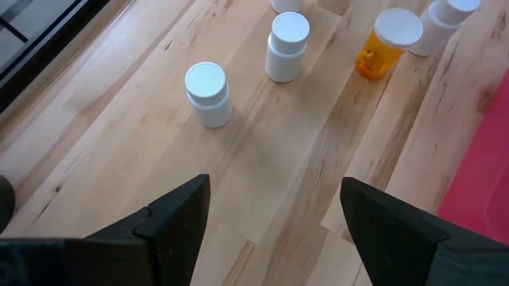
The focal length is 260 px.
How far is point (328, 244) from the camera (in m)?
0.250
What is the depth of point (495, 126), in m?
0.257
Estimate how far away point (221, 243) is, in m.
0.249
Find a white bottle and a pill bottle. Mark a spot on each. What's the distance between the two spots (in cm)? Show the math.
White bottle: at (287, 42), depth ≈ 23.7 cm
Pill bottle: at (396, 32), depth ≈ 24.7 cm
Difference in the image plane ≈ 10.8 cm
Depth difference = 24.7 - 23.7 = 1.0 cm
Total distance = √(difference in the image plane² + depth difference²) = √(10.8² + 1.0²) = 10.8 cm
